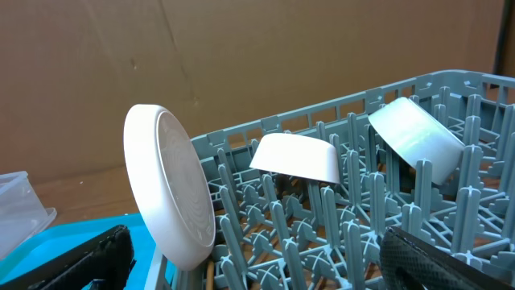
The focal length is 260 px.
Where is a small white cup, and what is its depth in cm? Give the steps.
Pixel: (415, 135)
Endpoints: (401, 156), (433, 118)
Apparent size = sqrt((433 - 401)^2 + (156 - 118)^2) = 50 px
True size ≈ 5.2 cm
Distance = focal length * true size / apparent size = 260 * 5.2 / 50 = 27.0 cm
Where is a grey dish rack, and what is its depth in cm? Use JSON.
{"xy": [310, 242], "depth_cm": 30.9}
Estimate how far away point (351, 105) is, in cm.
45.9
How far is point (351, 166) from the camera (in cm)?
31.1
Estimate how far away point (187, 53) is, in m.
0.550
